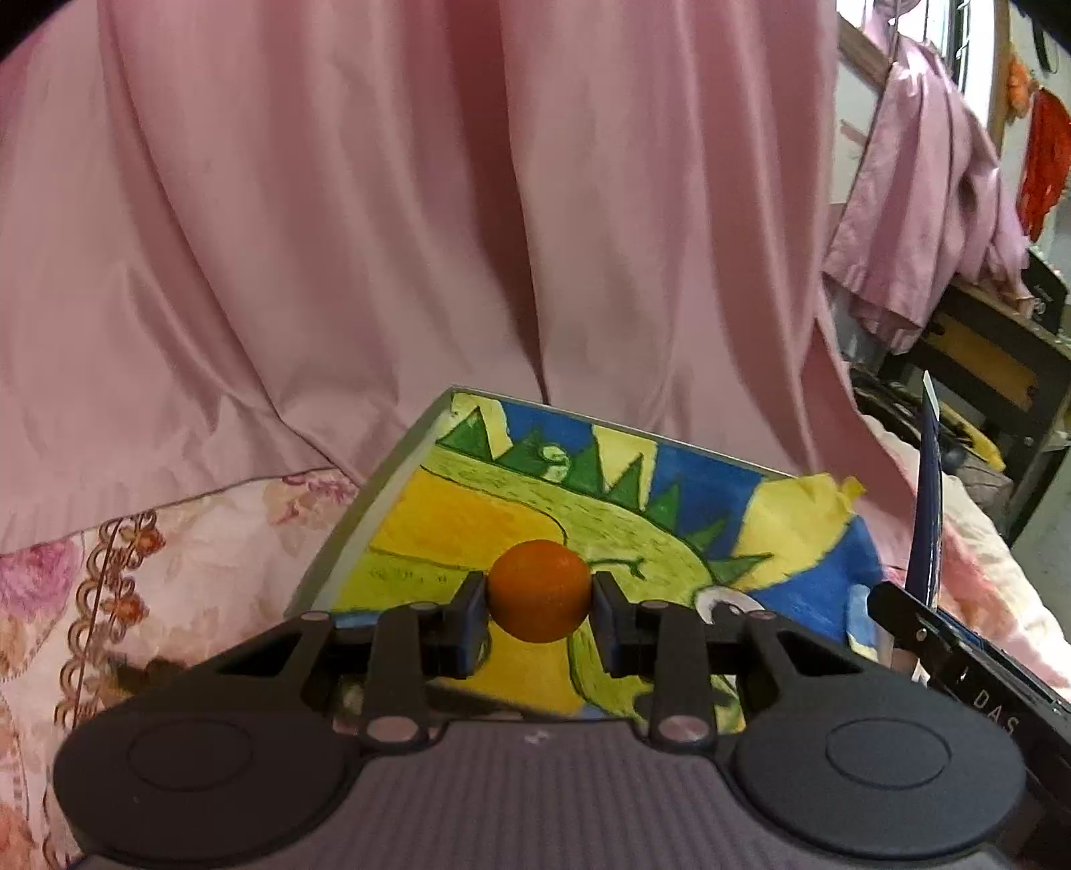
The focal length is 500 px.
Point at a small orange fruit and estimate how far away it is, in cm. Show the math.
Location: (539, 589)
Edges: (539, 539), (539, 643)
Size in pixels = 643 - 539 = 104 px
Actual size ≈ 3.1 cm
Distance = focal length × actual size / size in pixels = 500 × 3.1 / 104 = 14.9 cm
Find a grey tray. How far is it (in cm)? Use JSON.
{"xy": [355, 536], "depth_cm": 27.2}
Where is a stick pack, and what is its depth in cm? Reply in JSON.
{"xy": [929, 509], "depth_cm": 17.7}
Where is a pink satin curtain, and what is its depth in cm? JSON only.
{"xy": [402, 221], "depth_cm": 33.2}
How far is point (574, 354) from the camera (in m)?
0.42
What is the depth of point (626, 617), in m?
0.11
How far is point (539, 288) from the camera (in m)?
0.37
